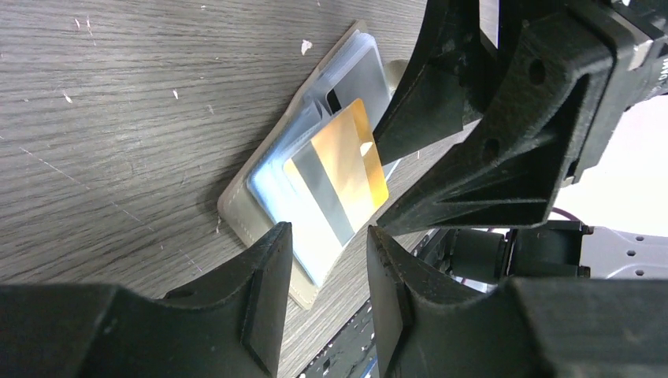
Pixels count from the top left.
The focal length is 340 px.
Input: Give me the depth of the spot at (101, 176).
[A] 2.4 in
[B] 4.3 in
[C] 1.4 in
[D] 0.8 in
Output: [B] 4.3 in
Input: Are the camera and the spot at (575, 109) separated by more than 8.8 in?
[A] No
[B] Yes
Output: [A] No
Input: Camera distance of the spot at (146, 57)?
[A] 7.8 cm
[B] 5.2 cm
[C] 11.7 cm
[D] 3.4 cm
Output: [C] 11.7 cm
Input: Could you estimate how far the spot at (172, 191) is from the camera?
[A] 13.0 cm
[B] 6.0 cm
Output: [A] 13.0 cm
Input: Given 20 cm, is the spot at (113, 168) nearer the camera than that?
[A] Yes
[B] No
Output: [A] Yes
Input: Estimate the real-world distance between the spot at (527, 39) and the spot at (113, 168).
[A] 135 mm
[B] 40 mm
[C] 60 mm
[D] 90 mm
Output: [A] 135 mm
